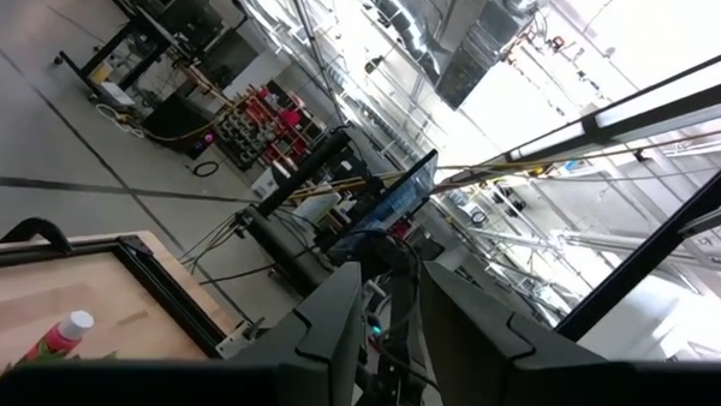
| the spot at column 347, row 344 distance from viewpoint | 7.3cm |
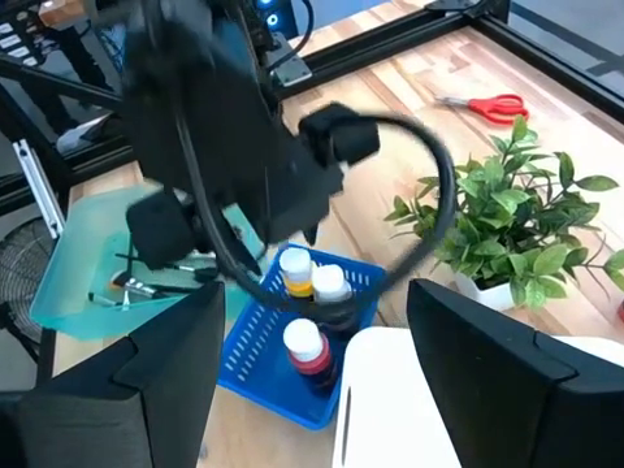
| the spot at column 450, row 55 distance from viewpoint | 68.3cm |
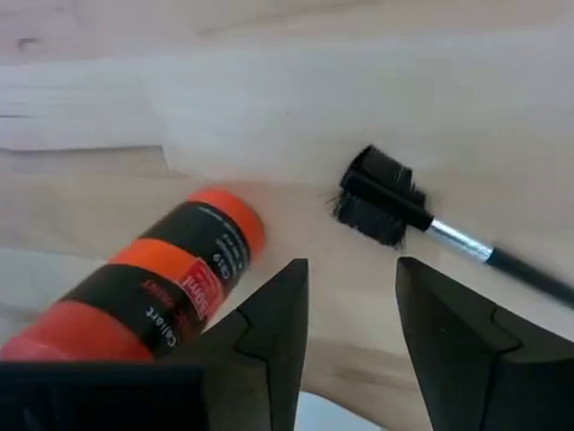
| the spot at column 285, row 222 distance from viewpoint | 14.2cm |
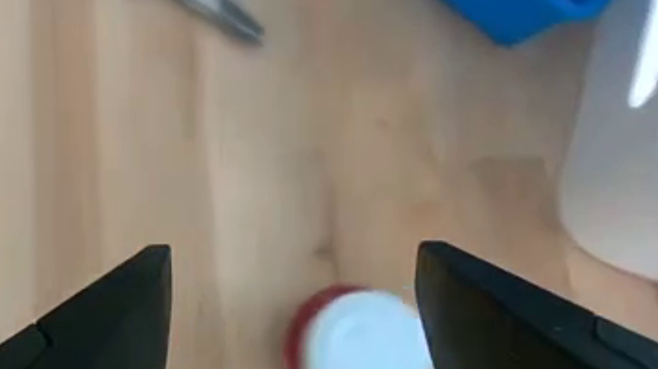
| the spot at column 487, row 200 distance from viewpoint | 25.1cm |
